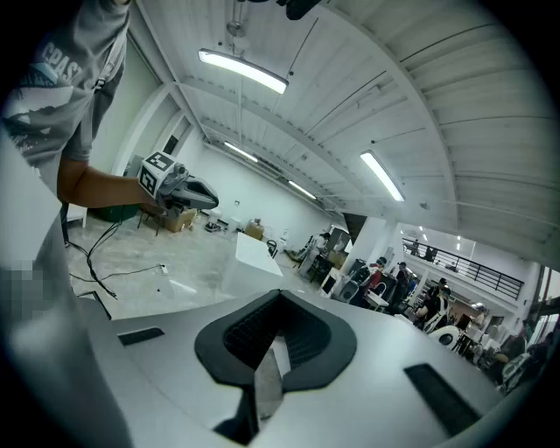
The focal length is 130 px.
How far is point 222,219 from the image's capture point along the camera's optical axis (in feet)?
15.571

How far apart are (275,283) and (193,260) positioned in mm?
1377

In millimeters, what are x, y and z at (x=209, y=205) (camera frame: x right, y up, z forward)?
(-176, 51, 295)

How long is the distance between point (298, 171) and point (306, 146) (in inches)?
64.90

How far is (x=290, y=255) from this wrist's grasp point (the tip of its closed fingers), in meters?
5.342

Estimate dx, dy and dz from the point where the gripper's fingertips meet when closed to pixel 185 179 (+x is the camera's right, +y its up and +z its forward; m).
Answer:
(-0.225, 0.164, 0.158)

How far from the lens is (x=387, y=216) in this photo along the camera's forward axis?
2850mm

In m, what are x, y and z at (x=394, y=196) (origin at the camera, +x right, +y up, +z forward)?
(1.860, 0.494, 1.782)

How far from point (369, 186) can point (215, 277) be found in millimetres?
3462

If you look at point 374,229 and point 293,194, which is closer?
point 374,229

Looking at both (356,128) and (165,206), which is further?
(356,128)

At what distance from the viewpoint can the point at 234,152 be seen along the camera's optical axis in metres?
4.198

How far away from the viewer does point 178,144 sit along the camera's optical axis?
2796 mm

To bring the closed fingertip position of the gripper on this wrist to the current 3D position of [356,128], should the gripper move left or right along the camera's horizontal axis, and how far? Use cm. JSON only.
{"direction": "right", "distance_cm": 98.5}

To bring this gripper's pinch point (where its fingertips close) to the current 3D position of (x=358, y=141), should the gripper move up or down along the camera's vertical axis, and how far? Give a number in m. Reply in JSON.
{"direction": "up", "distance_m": 1.290}

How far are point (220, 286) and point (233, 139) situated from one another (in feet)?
11.855

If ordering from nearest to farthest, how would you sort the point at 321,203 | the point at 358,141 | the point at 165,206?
the point at 165,206 < the point at 358,141 < the point at 321,203

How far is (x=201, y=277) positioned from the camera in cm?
164.8

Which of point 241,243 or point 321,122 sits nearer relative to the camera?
point 321,122

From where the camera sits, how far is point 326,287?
120.23 inches

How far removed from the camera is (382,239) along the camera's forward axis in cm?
274.9

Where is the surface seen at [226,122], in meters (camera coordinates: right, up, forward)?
(-1.449, 2.675, 2.760)

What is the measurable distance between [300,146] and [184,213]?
9.077 ft

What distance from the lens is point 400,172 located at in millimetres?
1587

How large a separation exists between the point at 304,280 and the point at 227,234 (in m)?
2.789

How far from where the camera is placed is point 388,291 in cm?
239.9

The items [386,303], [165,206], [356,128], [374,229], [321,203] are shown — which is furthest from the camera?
[321,203]
